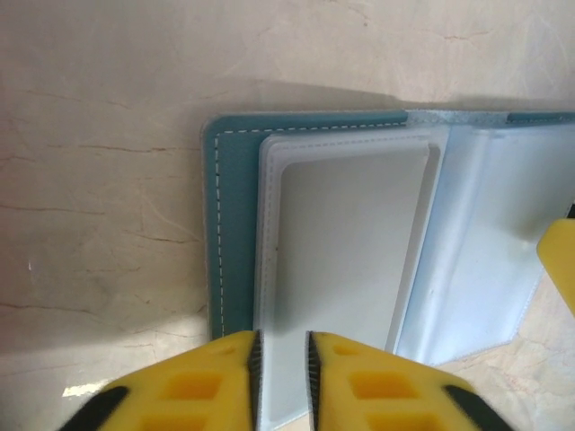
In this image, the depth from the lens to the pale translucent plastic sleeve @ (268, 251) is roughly 86mm.
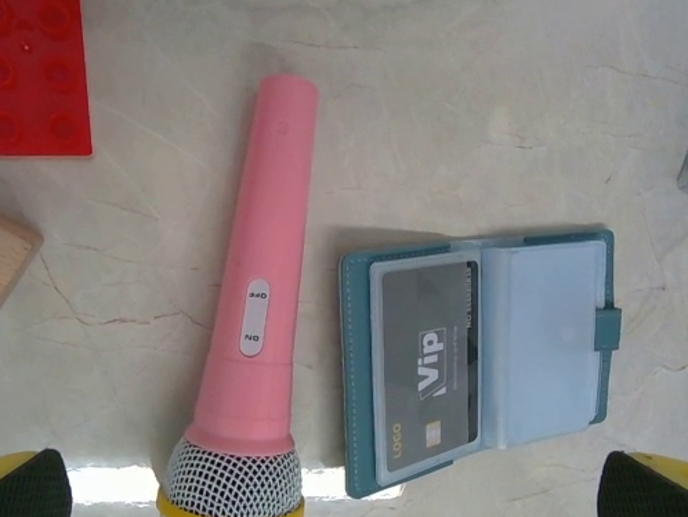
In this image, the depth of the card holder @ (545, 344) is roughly 260mm.
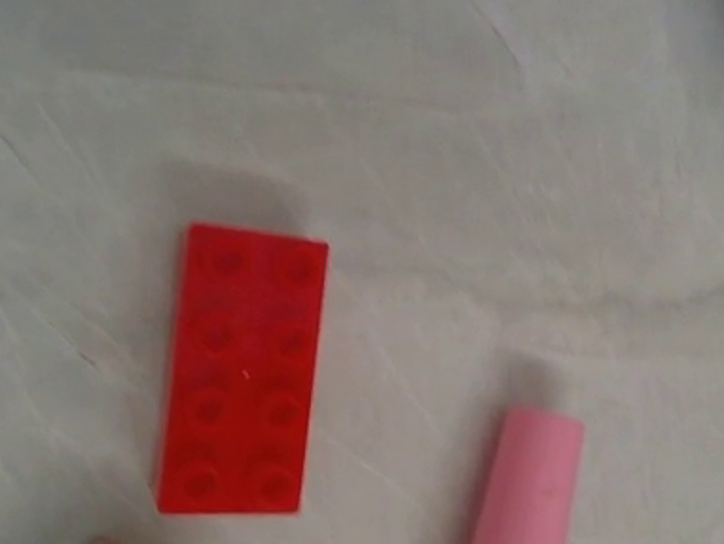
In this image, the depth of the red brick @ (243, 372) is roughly 164mm.
